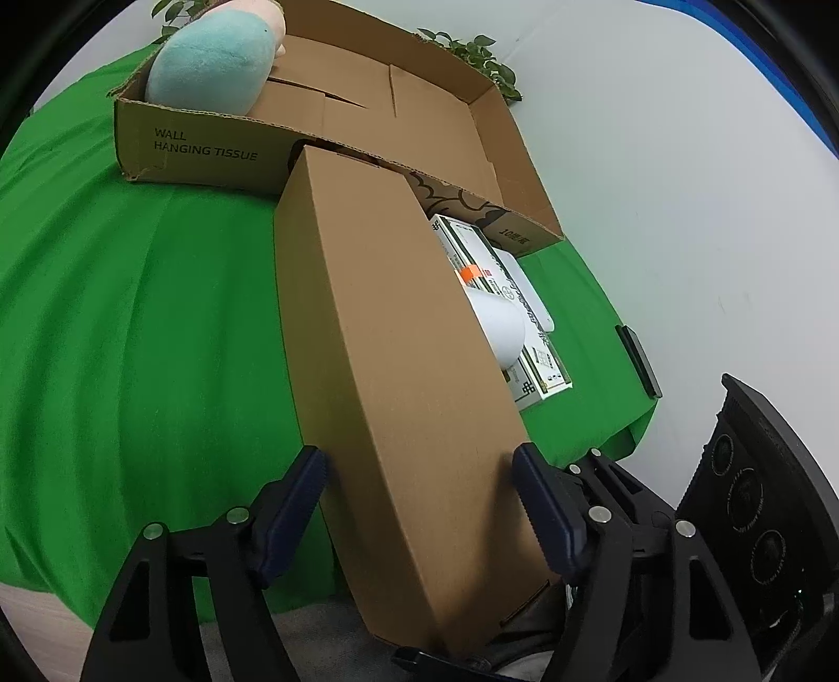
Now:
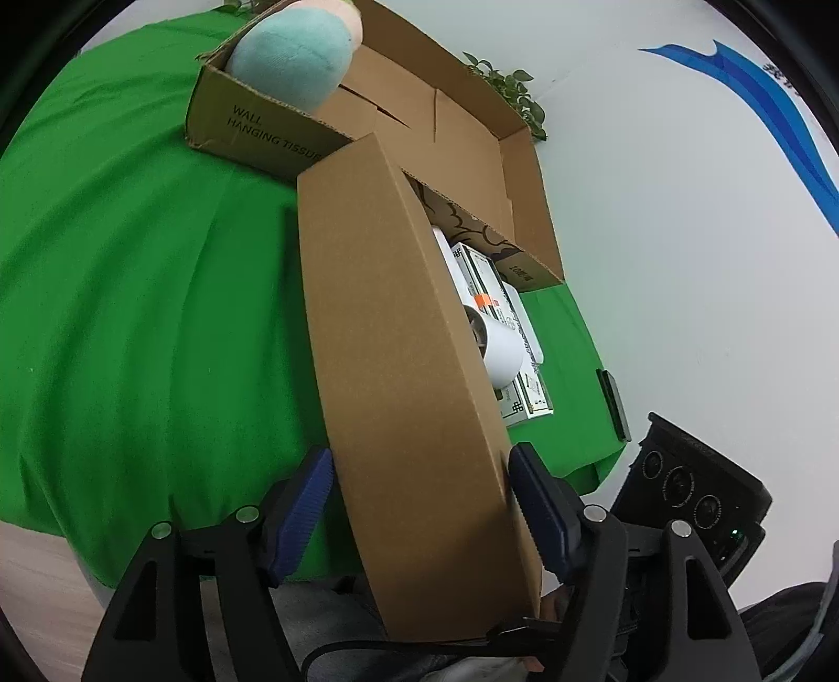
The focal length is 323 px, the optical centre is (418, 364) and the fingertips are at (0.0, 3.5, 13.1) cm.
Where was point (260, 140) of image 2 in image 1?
[192, 155]
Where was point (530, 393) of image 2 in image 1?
[542, 369]
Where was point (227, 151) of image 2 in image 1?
[163, 176]
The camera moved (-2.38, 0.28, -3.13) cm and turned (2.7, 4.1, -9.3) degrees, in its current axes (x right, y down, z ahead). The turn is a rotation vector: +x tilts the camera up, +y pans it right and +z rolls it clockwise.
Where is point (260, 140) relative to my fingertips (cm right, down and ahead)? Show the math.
Same point in image 1: (192, 155)
Lens distortion: too large to triangulate
Depth: about 16.5 cm
Right of the camera: about -10.9 cm
Down from the camera: about -15.5 cm
Offset = (right, down, depth) - fingertips = (-10.9, -15.5, 16.5) - (0.0, 3.5, 13.1) = (-10.9, -19.0, 3.4) cm
If I closed now, would that point be between the fingertips? no
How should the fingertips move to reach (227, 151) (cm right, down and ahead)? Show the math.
Same point in image 1: (163, 176)
Lens distortion: too large to triangulate
Depth: about 16.6 cm
Right of the camera: about -13.9 cm
Down from the camera: about -15.4 cm
Offset = (right, down, depth) - fingertips = (-13.9, -15.4, 16.6) - (0.0, 3.5, 13.1) = (-13.9, -18.9, 3.5) cm
If I closed now, would that point be between the fingertips? no
